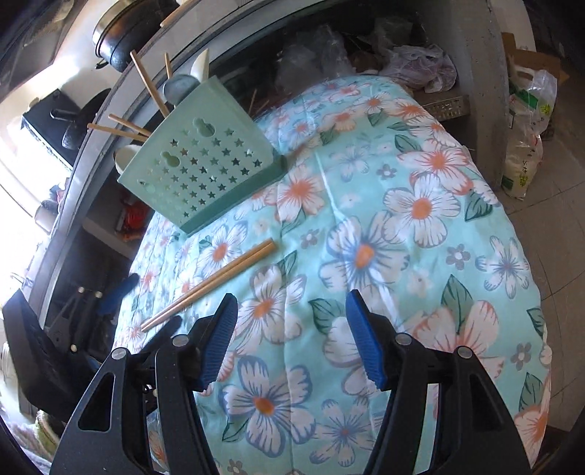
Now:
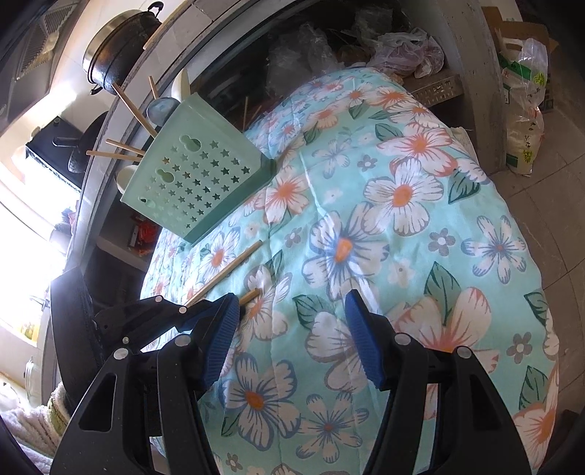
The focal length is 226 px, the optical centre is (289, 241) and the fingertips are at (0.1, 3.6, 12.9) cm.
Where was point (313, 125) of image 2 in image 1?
[330, 126]
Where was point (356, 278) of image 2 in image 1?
[376, 285]
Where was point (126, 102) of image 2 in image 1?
[142, 75]
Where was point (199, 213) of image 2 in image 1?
[201, 202]
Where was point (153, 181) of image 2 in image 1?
[156, 163]
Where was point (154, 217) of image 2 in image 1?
[151, 203]
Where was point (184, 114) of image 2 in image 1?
[202, 96]
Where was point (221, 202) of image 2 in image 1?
[226, 193]
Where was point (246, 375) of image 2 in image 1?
[253, 380]
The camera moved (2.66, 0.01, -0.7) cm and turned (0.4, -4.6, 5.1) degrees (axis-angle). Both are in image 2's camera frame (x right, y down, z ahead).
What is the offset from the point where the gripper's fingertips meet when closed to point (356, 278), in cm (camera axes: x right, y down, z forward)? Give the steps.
Same point in image 1: (376, 285)
Lens distortion: too large to triangulate
Depth: about 13.7 cm
Right of the camera: about 4.2 cm
Down from the camera: about 2.4 cm
From the fingertips = (right, down, depth) - fingertips = (4.2, 2.4, 13.7) - (0.1, 3.6, 12.9) = (4.1, -1.2, 0.8) cm
Would closing now pinch that exact spot? maybe
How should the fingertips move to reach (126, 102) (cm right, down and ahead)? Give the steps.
Same point in image 1: (142, 75)
Lens distortion: too large to triangulate
Depth: about 14.6 cm
Right of the camera: about -16.2 cm
Down from the camera: about -13.8 cm
From the fingertips = (right, down, depth) - fingertips = (-16.2, -13.8, 14.6) - (0.1, 3.6, 12.9) = (-16.3, -17.4, 1.7) cm
Would closing now pinch that exact spot? no
